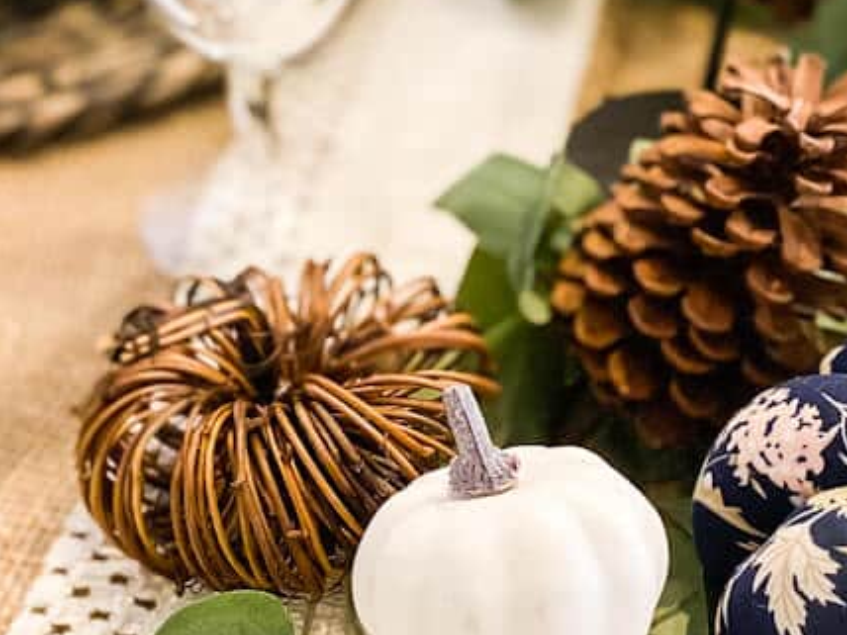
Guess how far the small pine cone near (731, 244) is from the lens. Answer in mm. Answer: around 582 mm
